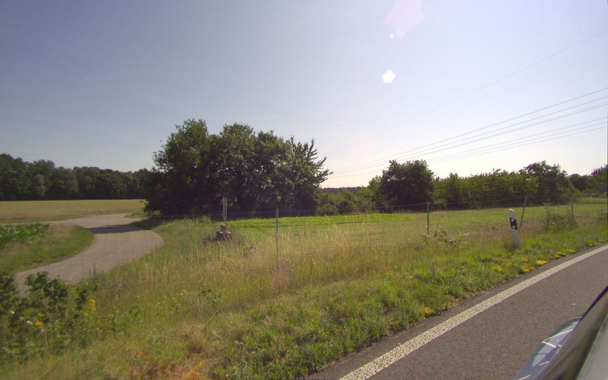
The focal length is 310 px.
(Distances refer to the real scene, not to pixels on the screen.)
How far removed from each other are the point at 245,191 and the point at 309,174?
322 inches

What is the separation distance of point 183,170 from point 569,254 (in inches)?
962

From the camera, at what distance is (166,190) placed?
84.4 ft

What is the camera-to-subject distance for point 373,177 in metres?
63.4

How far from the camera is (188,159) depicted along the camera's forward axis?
1005 inches

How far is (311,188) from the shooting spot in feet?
115

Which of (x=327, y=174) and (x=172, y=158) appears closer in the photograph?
(x=172, y=158)

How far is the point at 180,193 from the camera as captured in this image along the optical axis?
88.4 feet

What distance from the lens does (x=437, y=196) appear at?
4689 cm

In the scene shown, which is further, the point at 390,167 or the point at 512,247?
the point at 390,167

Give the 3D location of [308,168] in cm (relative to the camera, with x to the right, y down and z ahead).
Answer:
(86, -174, 3243)

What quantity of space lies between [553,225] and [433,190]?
32.6 meters

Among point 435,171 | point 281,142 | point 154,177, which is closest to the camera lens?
point 154,177

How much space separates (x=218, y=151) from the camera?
90.8 ft

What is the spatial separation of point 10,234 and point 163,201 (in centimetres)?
1205

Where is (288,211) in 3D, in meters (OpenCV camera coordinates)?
(-1.15, 2.53, 32.57)

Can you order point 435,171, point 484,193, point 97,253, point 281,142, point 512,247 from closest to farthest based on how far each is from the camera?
point 512,247, point 97,253, point 281,142, point 435,171, point 484,193

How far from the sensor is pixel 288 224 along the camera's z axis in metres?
23.8

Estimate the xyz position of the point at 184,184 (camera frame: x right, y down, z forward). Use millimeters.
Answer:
(-9346, -162, 25356)

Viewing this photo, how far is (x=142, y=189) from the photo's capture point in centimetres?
2622

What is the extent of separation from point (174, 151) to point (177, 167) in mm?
2096

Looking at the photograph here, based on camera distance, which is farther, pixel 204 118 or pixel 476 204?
pixel 476 204

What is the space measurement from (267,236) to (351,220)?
1072cm
